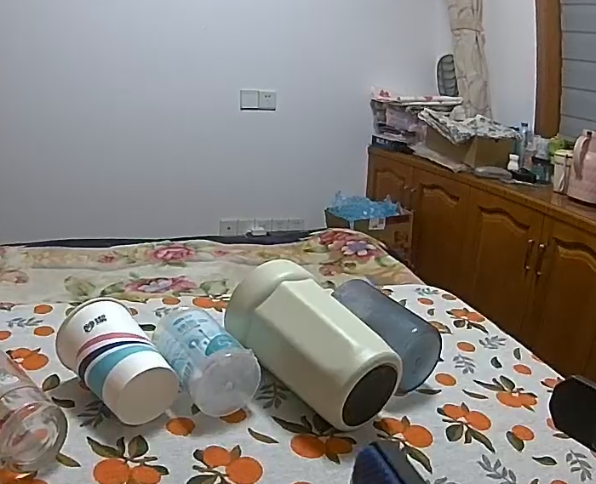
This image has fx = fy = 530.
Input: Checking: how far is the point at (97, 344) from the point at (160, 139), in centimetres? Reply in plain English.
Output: A string stretched from the point at (97, 344) to the point at (160, 139) would measure 201.1 centimetres.
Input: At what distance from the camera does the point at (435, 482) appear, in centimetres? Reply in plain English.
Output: The distance from the camera to the point at (435, 482) is 32.5 centimetres.
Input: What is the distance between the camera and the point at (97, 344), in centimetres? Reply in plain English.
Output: Along the camera's viewing axis, the point at (97, 344) is 34.5 centimetres out.
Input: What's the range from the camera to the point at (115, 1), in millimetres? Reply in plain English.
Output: The estimated depth of the point at (115, 1) from the camera is 1980 millimetres.
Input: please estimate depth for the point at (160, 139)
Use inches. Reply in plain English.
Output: Looking through the camera, the point at (160, 139) is about 87.9 inches away.
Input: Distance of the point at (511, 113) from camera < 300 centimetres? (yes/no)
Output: yes
